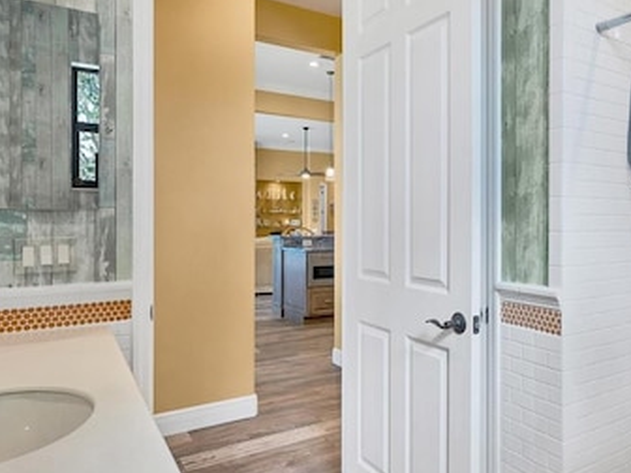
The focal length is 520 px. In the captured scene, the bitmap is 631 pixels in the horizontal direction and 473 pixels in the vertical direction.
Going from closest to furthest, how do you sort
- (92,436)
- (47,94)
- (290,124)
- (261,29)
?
(92,436) < (47,94) < (261,29) < (290,124)

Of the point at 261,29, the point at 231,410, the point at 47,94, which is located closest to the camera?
the point at 47,94

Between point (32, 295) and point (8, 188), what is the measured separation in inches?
13.6

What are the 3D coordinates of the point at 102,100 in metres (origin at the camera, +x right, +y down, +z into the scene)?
(-0.70, -0.47, 1.94)

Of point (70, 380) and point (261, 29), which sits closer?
point (70, 380)

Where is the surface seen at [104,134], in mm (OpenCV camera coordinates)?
(-693, -351, 1943)

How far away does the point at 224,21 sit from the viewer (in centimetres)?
326

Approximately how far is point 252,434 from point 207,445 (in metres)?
0.25

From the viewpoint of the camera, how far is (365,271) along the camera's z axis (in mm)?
2076

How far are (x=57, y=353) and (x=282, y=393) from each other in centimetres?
237

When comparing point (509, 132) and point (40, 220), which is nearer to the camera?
point (509, 132)

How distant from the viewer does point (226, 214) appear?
333 centimetres

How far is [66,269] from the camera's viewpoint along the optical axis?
6.29 feet

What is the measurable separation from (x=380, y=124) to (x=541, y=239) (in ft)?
2.55

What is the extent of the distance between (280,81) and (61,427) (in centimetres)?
633

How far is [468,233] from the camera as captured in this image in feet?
4.97

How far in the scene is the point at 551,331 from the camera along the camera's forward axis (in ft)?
4.70

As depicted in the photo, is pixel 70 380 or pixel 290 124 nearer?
pixel 70 380

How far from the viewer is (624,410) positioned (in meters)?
1.51

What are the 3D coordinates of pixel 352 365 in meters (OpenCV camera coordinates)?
(0.17, 0.54, 2.20)

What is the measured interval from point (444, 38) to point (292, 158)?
10.4 meters

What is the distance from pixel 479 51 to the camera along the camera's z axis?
1492 mm

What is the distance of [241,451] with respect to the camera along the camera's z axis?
9.46 ft
